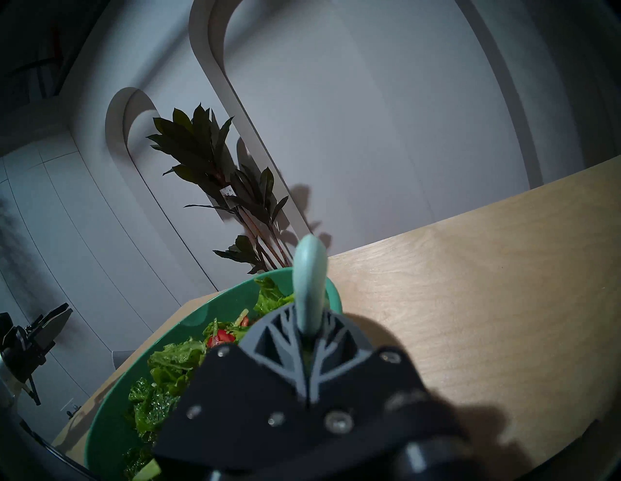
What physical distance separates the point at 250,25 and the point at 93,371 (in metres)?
2.80

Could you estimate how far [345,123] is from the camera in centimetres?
132.3

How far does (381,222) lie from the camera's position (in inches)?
59.76

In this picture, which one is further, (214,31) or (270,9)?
(214,31)

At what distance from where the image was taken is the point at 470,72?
86.5 cm

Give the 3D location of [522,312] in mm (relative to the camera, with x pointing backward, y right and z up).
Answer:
(-145, 155, -52)

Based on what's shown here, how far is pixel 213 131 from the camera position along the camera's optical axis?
1381mm

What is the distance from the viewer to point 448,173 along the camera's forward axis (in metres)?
1.10

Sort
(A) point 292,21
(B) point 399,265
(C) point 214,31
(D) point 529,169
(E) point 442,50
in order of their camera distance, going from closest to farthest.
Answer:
(B) point 399,265 → (E) point 442,50 → (D) point 529,169 → (A) point 292,21 → (C) point 214,31

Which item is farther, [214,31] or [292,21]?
[214,31]

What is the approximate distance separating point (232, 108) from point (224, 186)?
500 millimetres

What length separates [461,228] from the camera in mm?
280

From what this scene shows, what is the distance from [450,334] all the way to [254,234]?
4.826 feet

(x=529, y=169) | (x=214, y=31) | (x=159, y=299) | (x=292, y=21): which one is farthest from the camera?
(x=159, y=299)

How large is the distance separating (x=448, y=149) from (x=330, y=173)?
0.68 m

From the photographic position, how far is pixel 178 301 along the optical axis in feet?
7.95

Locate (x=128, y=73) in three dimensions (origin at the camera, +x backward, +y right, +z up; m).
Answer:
(-1.400, -1.311, 1.227)

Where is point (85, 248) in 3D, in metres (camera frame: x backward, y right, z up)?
(-1.813, -1.988, -0.070)

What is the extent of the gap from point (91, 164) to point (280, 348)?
9.594 feet

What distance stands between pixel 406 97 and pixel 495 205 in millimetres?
982

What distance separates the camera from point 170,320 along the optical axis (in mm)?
580

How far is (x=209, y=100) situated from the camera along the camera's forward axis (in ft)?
4.33

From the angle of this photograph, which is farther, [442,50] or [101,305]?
[101,305]
